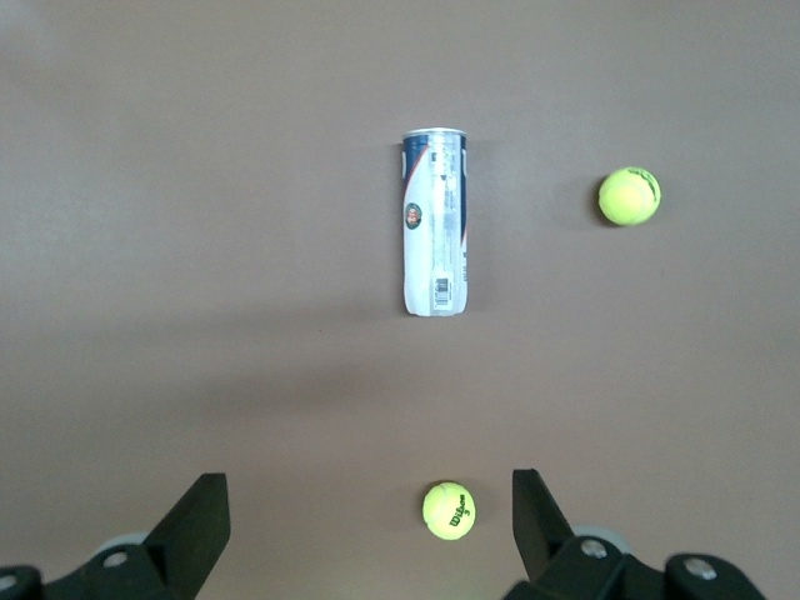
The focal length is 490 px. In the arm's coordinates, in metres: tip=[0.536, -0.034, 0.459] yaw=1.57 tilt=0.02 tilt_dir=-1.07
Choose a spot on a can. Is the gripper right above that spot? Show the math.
Can: pixel (434, 153)
Where the gripper would land: (397, 302)
Offset right in the image ≈ 0.045 m
Offset up in the image ≈ 0.176 m
Image right, in the arm's axes = (cos(yaw), sin(yaw)) = (cos(1.57), sin(1.57)) = (0.001, 1.000)
Image up, in the arm's axes = (-sin(yaw), cos(yaw)) = (-1.000, 0.001)
Move = offset right × image right + offset up × image up = 0.045 × (0.001, 1.000) + 0.176 × (-1.000, 0.001) = (-0.176, 0.045) m
Goal = tip + move = (0.536, -0.034) + (-0.176, 0.045) = (0.360, 0.011) m
Length of the move = √((-0.176)² + 0.045²) = 0.182 m
Lined up (within 0.02 m)? 0.182 ≥ 0.02, so no
